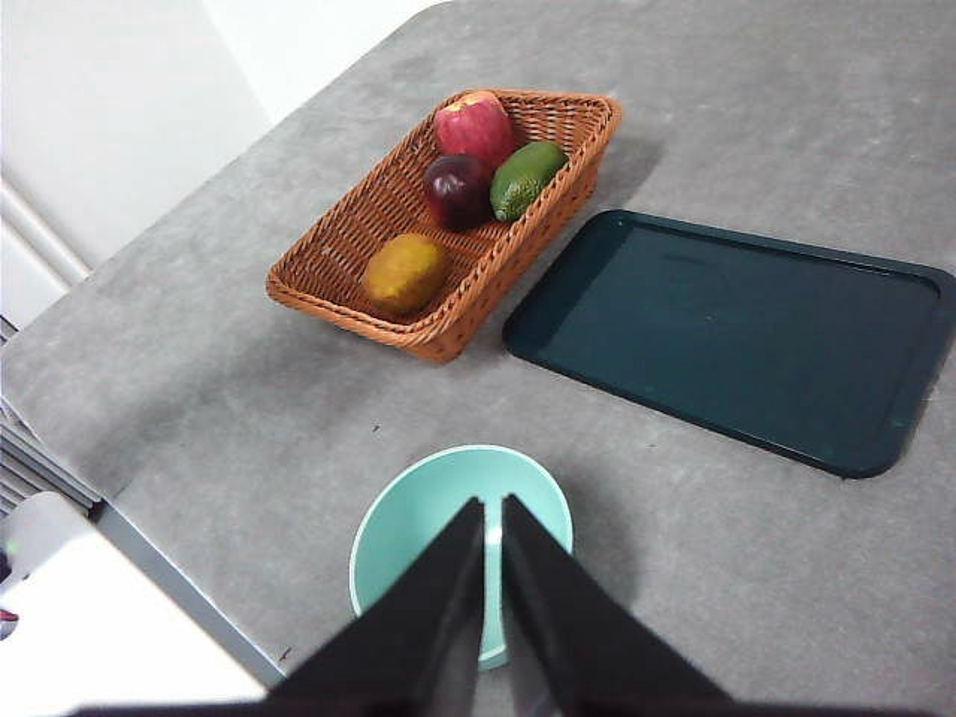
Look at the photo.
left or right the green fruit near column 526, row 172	right
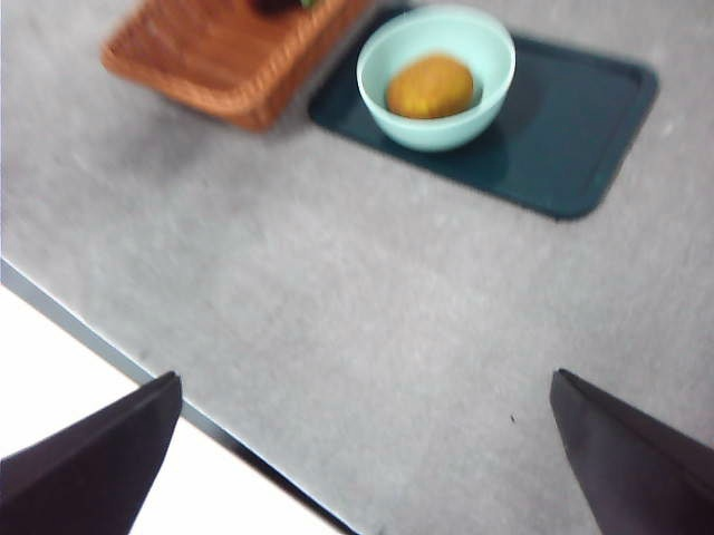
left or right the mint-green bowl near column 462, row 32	right
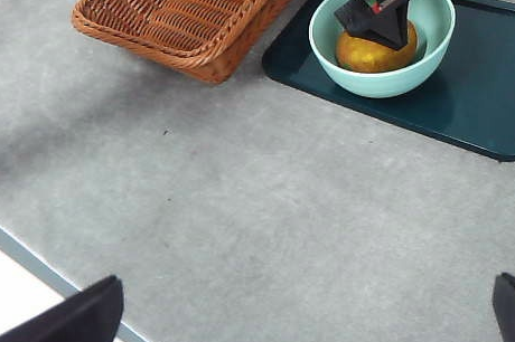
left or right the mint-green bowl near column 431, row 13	right
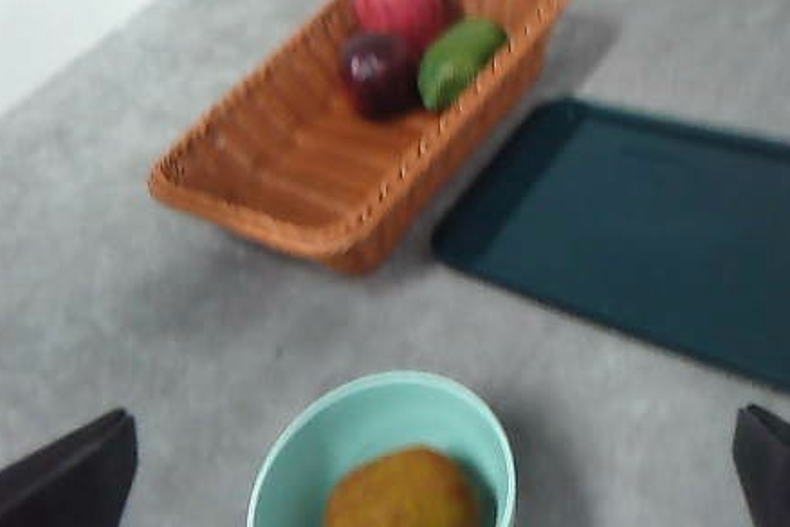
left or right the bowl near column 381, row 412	left
